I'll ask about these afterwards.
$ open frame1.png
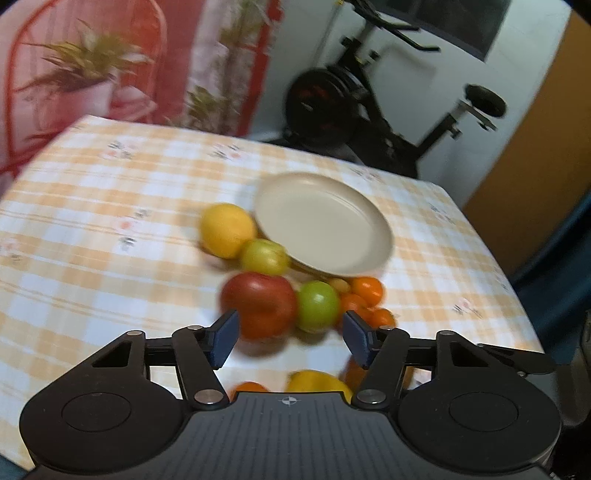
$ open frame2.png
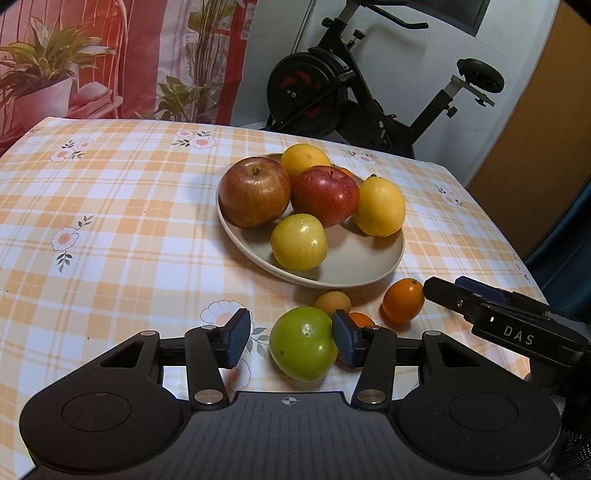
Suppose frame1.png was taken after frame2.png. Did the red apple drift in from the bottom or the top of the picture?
The top

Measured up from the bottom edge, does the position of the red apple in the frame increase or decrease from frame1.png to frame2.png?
Increase

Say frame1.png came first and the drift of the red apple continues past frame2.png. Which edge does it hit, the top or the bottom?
The top

